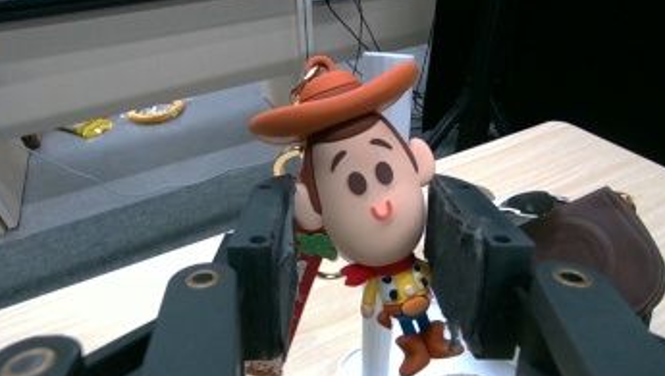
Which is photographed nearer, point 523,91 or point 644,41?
point 644,41

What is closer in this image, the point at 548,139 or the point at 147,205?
the point at 548,139

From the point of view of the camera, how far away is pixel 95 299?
378 mm

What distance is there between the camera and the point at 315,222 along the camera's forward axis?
10.5 cm

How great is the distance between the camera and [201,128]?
182.9 centimetres

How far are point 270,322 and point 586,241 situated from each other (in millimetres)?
287

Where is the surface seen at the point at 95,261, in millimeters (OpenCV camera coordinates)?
(-680, 210, 1191)

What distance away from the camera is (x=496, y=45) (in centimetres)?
128.5

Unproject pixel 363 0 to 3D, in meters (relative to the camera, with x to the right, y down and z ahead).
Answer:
(0.109, -0.665, 1.471)

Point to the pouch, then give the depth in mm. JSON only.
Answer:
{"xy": [608, 245], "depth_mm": 282}

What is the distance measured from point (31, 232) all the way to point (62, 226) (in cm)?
8.5

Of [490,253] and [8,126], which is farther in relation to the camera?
[8,126]

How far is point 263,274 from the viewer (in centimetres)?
7.3

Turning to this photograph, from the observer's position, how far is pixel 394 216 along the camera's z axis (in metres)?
0.095

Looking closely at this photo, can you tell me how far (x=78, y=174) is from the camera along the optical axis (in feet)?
5.004

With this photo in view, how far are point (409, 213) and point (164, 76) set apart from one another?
1.322 meters

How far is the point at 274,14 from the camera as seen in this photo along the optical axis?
133.7cm
